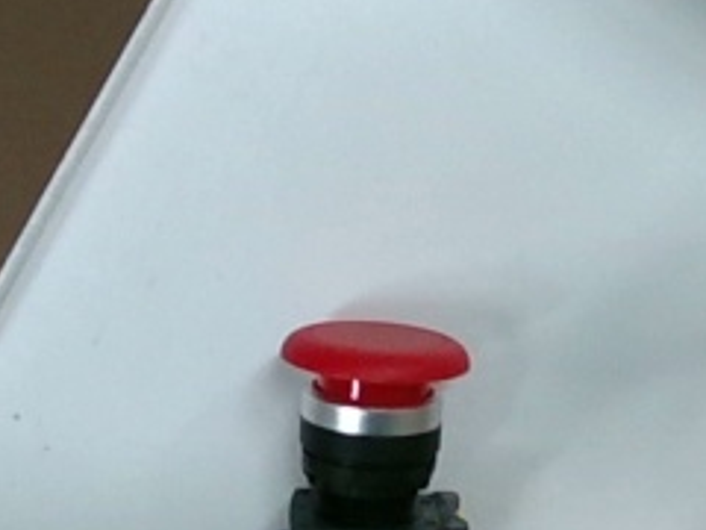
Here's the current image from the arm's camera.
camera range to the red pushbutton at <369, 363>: 23 cm.
